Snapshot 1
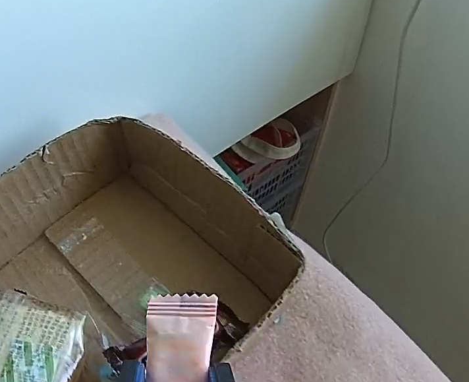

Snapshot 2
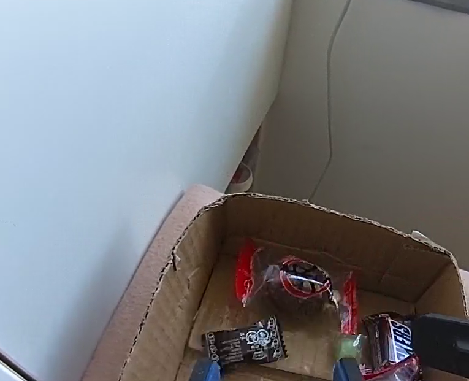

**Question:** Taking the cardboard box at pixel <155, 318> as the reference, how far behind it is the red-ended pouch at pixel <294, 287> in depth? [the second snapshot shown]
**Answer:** 4.0 centimeters

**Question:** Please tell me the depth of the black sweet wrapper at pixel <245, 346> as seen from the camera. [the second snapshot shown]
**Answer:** 21.1 centimeters

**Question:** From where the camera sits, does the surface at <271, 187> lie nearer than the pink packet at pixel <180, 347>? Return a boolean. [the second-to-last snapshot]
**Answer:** false

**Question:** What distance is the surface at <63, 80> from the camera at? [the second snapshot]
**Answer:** 14.6 centimeters

